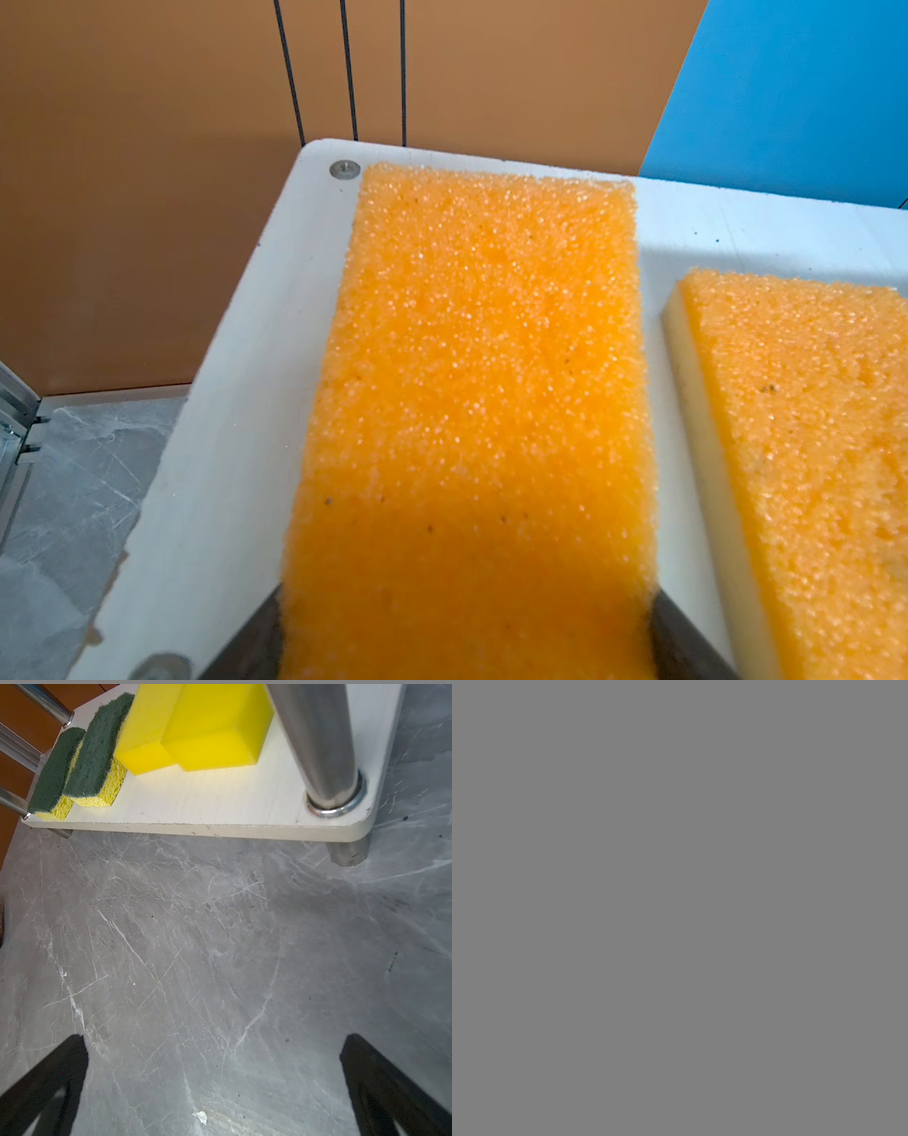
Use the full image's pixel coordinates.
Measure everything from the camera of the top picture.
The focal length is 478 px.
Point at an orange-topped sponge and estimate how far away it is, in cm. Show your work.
Location: (481, 391)
Edge pixels: (303, 463), (653, 463)
Size in pixels = 653 − 303 = 350 px
Physical size ≈ 6.7 cm
Depth = focal length × physical size ÷ size in pixels = 478 × 6.7 ÷ 350 = 9.2 cm
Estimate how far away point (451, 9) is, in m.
0.294
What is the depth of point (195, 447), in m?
0.121
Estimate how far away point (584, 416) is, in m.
0.094
